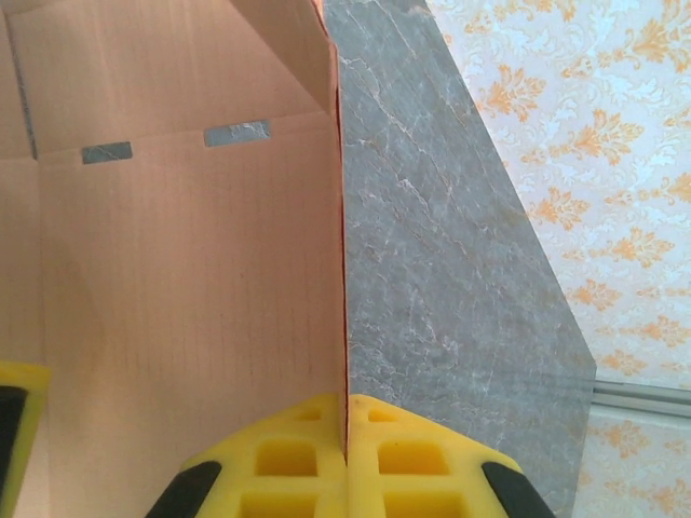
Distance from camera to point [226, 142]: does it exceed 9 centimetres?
Yes

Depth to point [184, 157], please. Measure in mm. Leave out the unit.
148

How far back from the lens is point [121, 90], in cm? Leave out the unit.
14.4

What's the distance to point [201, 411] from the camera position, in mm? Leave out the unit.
146

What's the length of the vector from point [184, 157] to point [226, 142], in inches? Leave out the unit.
0.7

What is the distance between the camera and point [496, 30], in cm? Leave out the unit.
36.8

